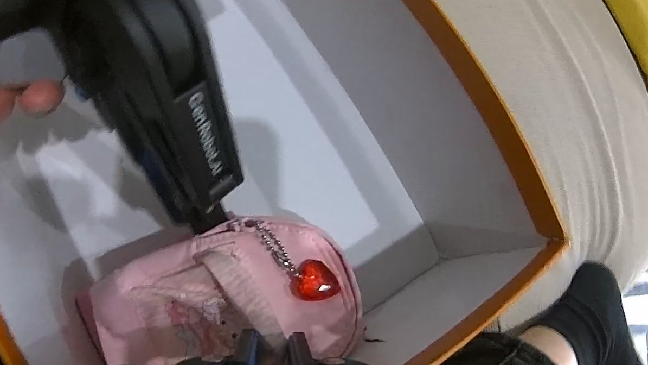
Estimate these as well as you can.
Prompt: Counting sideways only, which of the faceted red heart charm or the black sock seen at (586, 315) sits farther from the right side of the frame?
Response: the faceted red heart charm

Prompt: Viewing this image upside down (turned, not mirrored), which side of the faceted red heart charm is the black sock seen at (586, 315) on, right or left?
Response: left

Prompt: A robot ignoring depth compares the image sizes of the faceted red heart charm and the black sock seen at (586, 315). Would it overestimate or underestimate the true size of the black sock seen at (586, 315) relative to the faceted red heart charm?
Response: underestimate

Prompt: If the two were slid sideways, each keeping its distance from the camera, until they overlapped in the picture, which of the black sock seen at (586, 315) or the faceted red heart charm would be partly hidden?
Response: the black sock

